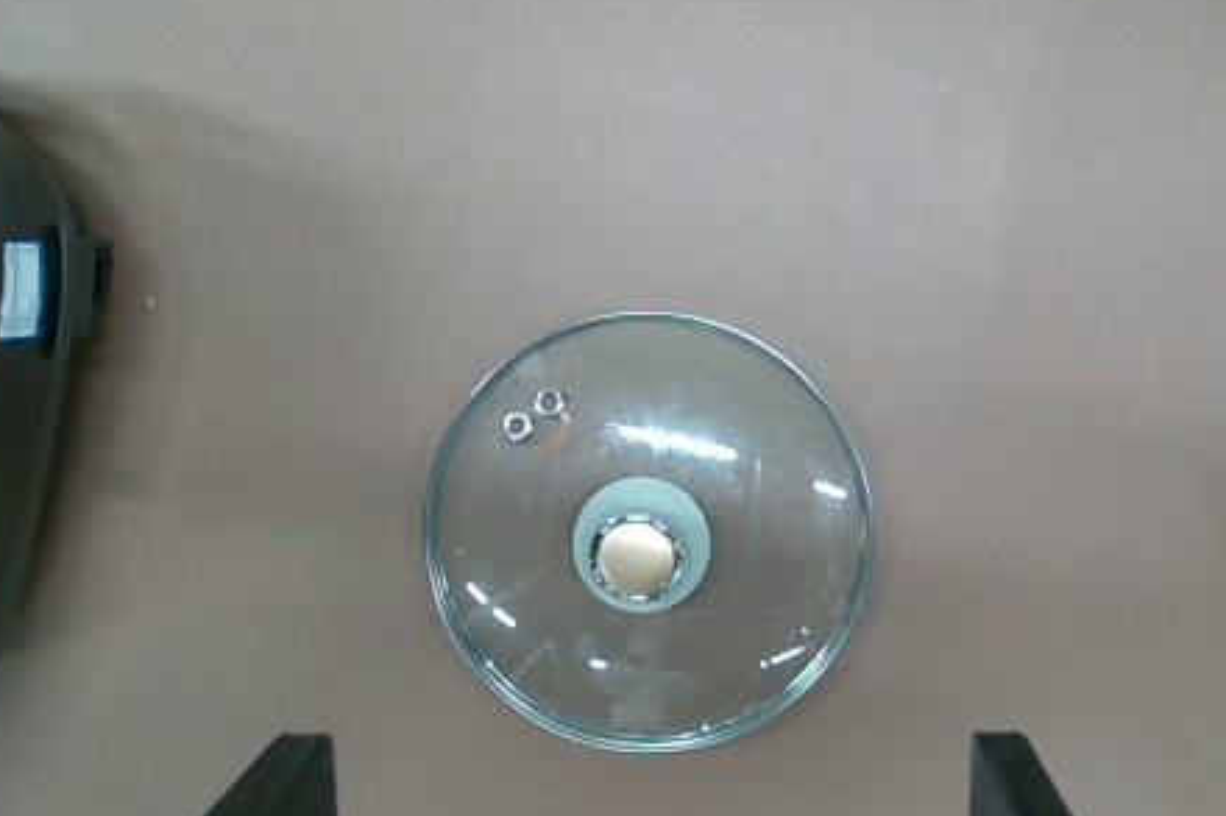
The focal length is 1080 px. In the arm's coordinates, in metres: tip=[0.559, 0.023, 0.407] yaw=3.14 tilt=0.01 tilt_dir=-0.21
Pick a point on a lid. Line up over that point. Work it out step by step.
Lid: at (650, 502)
Spot straight below the gripper: (718, 398)
Offset right in the picture ≈ -0.035 m
Offset up in the picture ≈ -0.049 m
Picture right, in the arm's axes = (cos(yaw), sin(yaw)) = (cos(3.14), sin(3.14)) = (-1.000, 0.002)
Picture up, in the arm's axes = (-sin(yaw), cos(yaw)) = (-0.002, -1.000)
Move = offset right · picture right + offset up · picture up = -0.035 · (-1.000, 0.002) + (-0.049) · (-0.002, -1.000) = (0.035, 0.049) m
Target = tip + move = (0.559, 0.023) + (0.035, 0.049) = (0.594, 0.072) m
Distance to move = √(0.035² + 0.049²) = 0.060 m
Lined up to begin with (within 0.02 m)? 0.060 ≥ 0.02, so no
